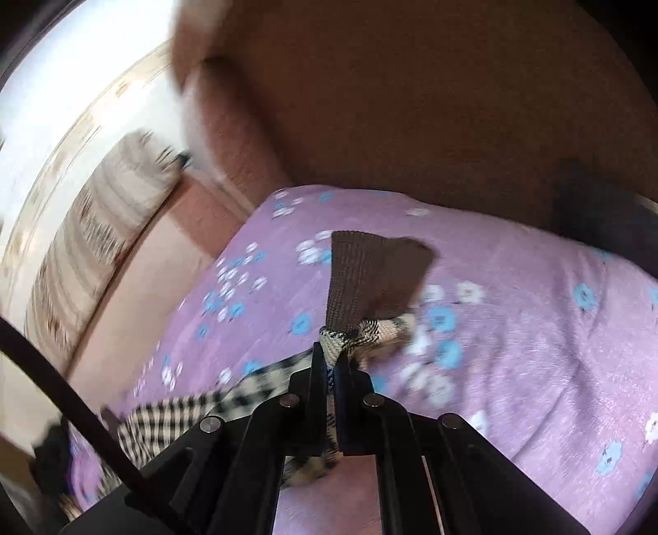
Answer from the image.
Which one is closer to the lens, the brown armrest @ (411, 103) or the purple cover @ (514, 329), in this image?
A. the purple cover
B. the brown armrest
A
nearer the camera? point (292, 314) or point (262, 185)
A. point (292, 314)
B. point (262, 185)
A
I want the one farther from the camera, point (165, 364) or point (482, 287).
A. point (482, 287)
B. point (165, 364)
B
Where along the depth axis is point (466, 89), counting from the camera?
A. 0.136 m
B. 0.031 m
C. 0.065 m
A
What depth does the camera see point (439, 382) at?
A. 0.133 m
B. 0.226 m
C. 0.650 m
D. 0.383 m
A
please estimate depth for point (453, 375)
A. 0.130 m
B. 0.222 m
A
